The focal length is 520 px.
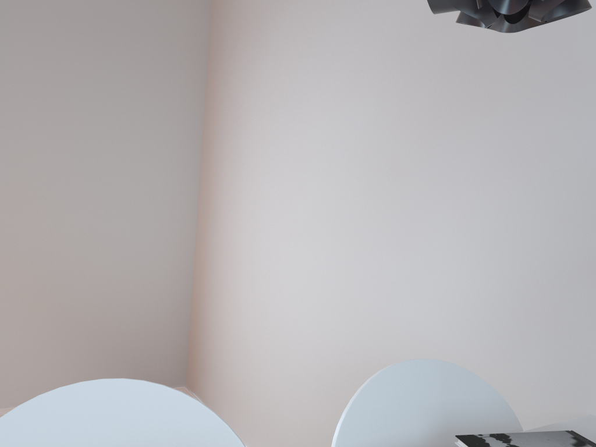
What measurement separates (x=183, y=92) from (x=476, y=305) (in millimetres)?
2094

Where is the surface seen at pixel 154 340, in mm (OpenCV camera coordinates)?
(-707, 679, 2848)

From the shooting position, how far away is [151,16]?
2738 millimetres

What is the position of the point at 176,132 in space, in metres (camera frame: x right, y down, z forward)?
(-0.58, -0.47, 2.84)

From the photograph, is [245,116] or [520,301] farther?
[245,116]

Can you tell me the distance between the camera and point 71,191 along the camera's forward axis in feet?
8.49

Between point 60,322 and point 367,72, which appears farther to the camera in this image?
point 60,322

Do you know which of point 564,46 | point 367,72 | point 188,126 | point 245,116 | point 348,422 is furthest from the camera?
point 188,126

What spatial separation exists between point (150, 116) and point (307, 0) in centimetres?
114

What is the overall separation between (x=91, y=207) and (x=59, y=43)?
0.81m

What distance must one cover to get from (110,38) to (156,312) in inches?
57.8

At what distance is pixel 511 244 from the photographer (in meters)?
1.19

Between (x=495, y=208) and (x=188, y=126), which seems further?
(x=188, y=126)

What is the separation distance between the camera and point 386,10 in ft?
5.28

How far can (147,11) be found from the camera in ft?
8.95

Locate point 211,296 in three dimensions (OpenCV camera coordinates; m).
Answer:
(-0.37, 0.41, 2.69)

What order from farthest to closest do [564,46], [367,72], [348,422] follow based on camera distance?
[367,72]
[564,46]
[348,422]

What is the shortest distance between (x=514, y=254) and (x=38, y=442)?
101 centimetres

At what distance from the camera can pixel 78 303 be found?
8.65ft

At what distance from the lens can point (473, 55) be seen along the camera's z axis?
131cm

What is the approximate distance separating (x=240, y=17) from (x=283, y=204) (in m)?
1.06

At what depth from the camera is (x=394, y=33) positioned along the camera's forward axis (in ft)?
5.15

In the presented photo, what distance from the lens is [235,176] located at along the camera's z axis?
98.8 inches
